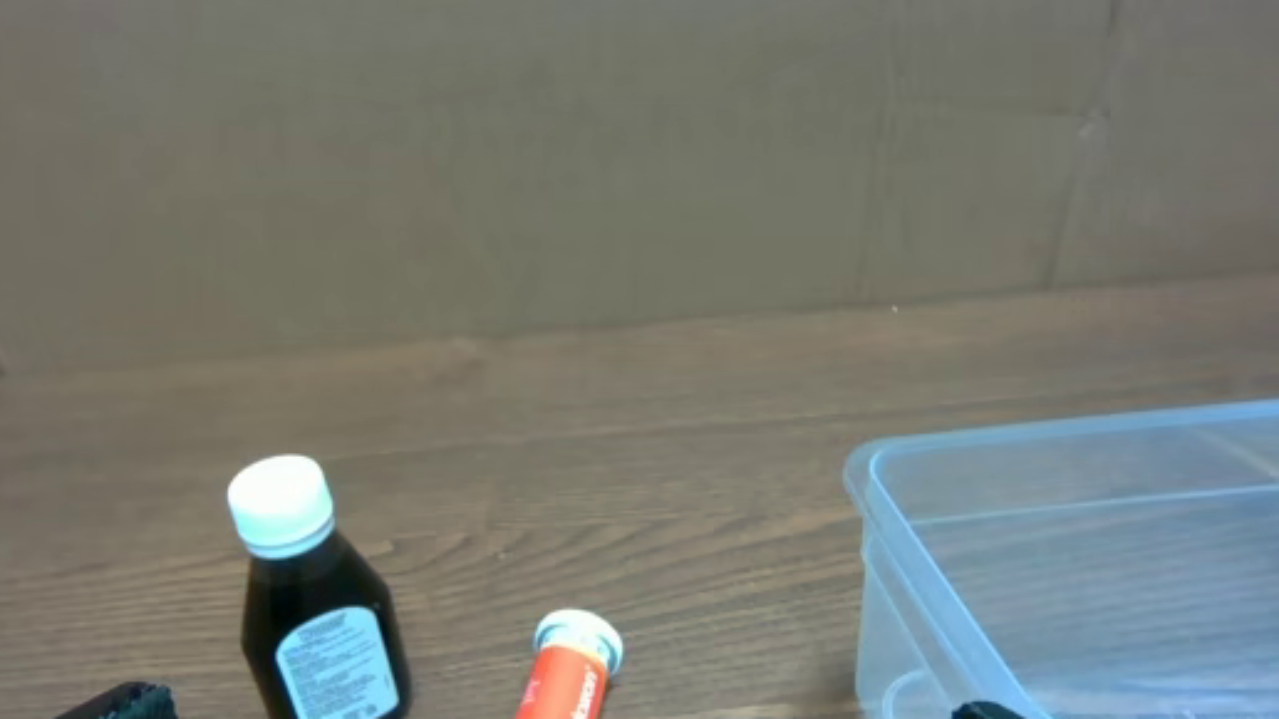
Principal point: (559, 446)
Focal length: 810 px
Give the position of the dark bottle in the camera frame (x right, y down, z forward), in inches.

(-3.1, 2.4, 10.5)

